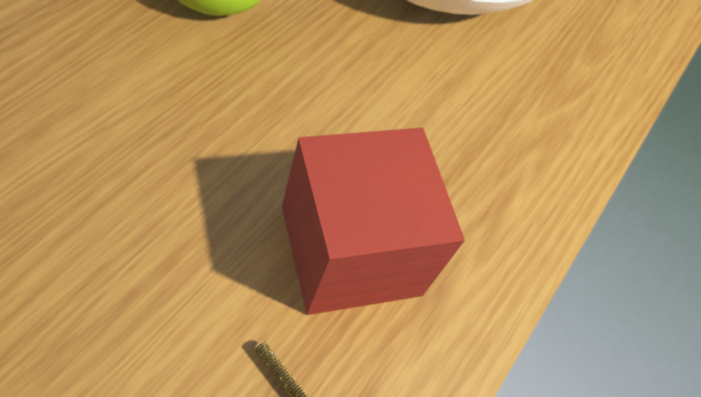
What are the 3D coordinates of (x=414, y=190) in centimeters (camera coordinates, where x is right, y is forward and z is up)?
(2.5, 25.5, 0.3)

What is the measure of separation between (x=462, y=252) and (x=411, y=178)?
67mm

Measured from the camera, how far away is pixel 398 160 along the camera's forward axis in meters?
0.261

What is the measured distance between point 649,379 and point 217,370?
0.953 m

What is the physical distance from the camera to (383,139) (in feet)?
0.869

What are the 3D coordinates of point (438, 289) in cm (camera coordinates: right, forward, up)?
(3.9, 29.5, -4.0)

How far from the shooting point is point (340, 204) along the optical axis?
0.802 ft

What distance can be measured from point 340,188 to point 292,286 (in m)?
0.057

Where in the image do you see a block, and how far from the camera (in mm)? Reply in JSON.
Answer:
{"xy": [367, 218], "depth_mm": 244}

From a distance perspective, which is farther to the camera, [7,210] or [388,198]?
[7,210]

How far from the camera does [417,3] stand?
0.363 metres

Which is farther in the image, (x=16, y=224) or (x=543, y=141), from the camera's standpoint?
(x=543, y=141)

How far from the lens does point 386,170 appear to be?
0.843 ft

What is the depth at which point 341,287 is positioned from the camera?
258mm

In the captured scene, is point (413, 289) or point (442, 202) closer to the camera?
point (442, 202)

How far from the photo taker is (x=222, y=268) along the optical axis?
279mm

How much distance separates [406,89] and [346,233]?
139 millimetres

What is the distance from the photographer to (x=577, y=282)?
1095 millimetres
